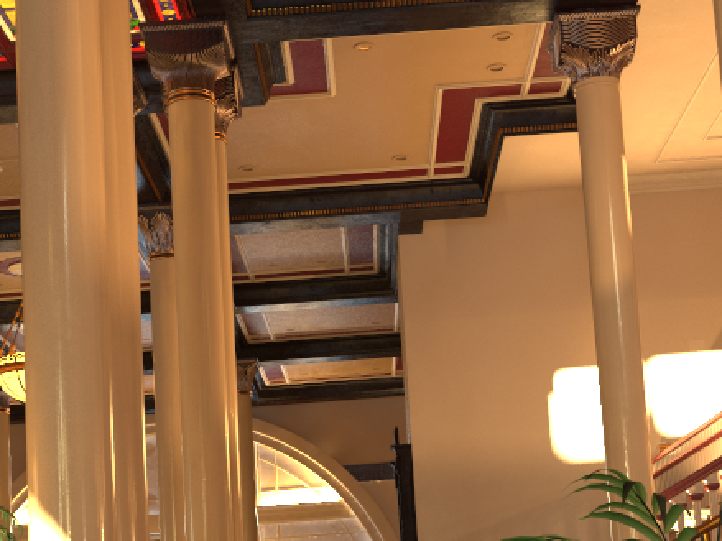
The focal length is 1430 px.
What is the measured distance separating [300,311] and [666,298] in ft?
22.2

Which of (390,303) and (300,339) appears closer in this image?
(390,303)

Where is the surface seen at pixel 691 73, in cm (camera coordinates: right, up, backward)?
(314, 185, -1399)

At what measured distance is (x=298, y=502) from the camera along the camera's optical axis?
2725 cm

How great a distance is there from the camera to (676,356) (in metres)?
16.4

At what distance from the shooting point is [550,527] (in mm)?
16102

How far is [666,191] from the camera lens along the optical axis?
16871 millimetres

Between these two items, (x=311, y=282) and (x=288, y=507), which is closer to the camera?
(x=311, y=282)

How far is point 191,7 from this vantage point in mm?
11047

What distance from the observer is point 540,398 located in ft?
54.1

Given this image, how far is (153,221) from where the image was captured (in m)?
15.3

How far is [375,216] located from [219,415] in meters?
6.06

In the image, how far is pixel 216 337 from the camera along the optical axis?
10685 mm

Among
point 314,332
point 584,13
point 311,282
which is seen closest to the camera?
point 584,13

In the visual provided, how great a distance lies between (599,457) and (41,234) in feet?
37.5

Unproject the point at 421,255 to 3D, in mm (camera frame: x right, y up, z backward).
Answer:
(725, 153, -16968)

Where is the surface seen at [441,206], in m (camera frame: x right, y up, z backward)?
(0.90, 0.69, -16.15)

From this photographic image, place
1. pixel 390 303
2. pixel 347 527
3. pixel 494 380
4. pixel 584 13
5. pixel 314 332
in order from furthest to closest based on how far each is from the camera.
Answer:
pixel 347 527, pixel 314 332, pixel 390 303, pixel 494 380, pixel 584 13

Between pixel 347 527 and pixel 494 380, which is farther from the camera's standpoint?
pixel 347 527

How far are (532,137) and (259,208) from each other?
10.2ft

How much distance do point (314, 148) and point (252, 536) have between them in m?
9.44

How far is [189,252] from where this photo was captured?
1081cm

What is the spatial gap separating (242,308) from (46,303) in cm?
1414
